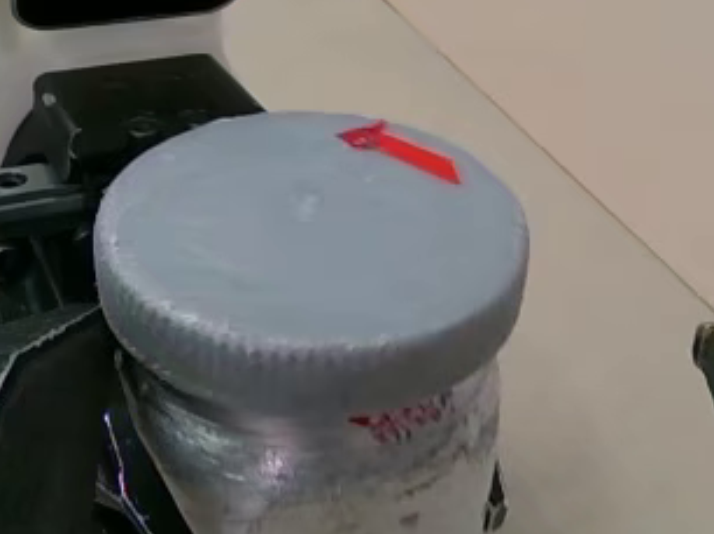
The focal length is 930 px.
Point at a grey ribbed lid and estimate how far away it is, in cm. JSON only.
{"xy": [292, 271], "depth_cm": 9.3}
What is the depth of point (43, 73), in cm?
15.8
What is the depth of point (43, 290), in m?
0.145
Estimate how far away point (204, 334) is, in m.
0.086
